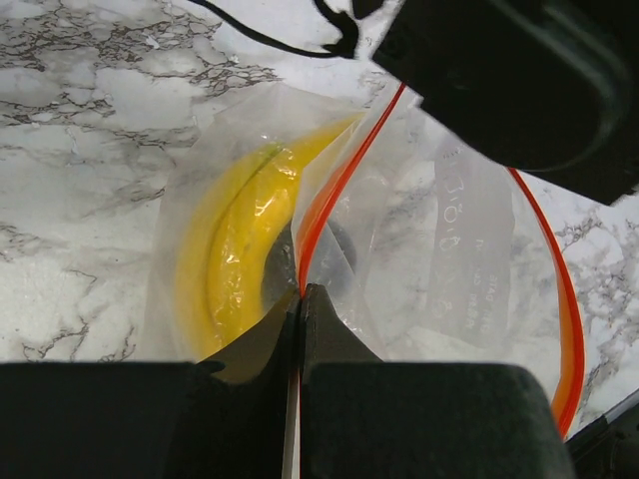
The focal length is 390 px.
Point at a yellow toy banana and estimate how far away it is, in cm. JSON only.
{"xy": [243, 214], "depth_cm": 24.6}
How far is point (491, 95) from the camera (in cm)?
8.5
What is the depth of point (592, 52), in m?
0.073
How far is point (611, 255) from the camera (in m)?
0.485
